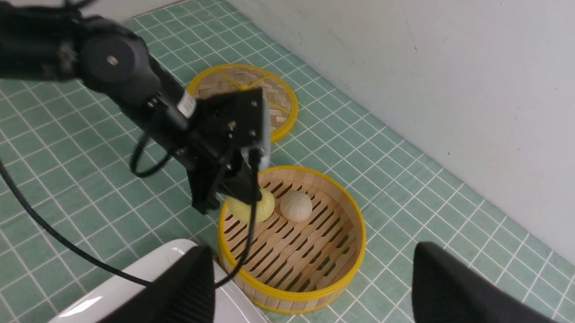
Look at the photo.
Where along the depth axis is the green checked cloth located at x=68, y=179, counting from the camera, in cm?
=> 66.6
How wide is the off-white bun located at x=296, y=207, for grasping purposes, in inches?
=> 2.0
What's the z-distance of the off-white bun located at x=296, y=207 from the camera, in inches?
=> 25.0
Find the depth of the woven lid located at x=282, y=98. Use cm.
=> 83.8
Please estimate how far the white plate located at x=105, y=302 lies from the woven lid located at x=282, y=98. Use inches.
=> 19.3
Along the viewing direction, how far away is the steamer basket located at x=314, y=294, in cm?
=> 55.0
